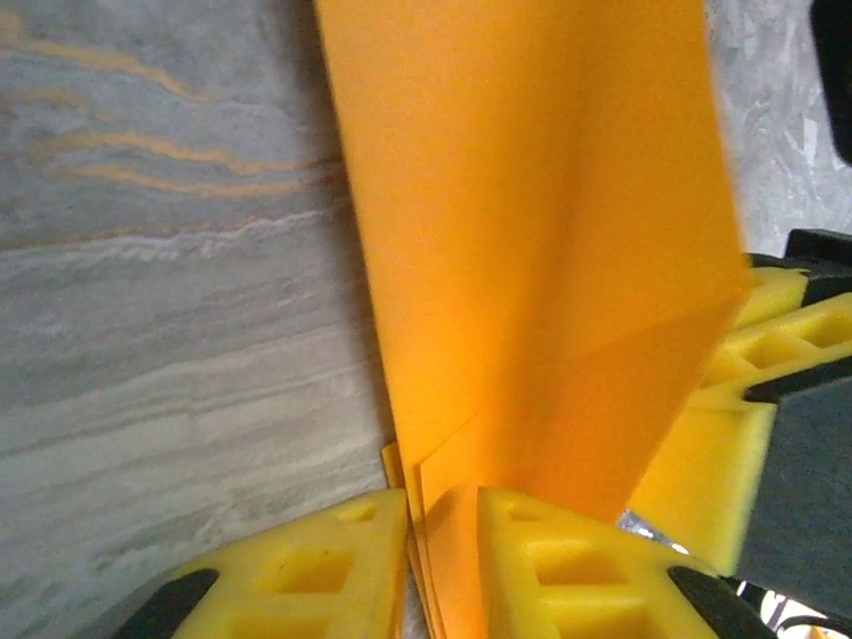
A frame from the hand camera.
Before approaching the orange-yellow paper near x=534, y=149, the arm must first move 0.016 metres to the right and 0.059 metres up.
Moving straight along its axis, the tool tip reaches the level of the orange-yellow paper near x=534, y=149 after 0.026 metres.
